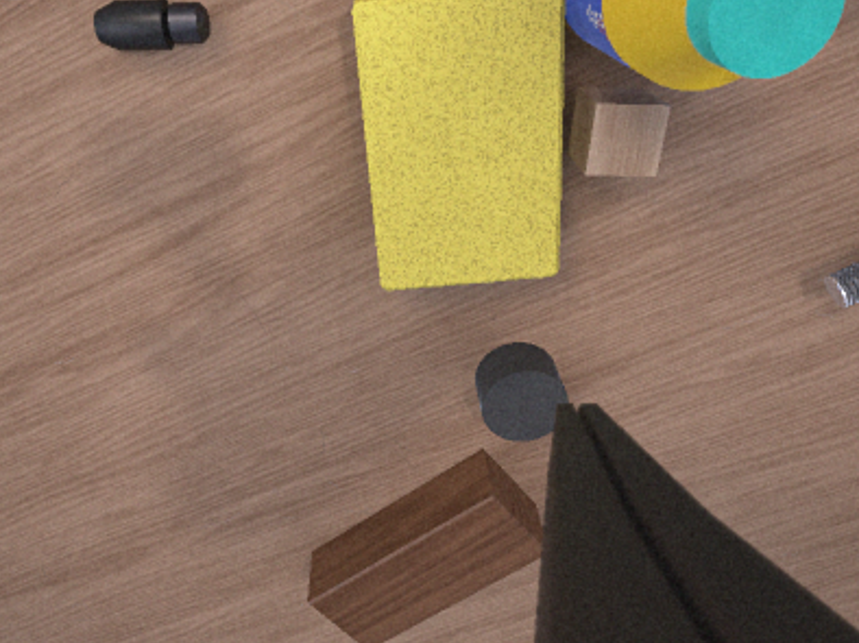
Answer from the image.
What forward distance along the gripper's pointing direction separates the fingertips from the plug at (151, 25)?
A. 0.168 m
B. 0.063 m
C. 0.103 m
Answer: A
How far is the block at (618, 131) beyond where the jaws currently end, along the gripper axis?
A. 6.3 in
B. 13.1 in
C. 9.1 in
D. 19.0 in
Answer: A
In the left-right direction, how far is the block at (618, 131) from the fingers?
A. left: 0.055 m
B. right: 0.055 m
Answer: B
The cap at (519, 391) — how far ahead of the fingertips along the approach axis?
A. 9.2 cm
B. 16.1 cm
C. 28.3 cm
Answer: B
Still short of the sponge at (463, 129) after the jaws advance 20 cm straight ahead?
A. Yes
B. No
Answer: B
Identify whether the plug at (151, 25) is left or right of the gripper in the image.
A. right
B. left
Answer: B
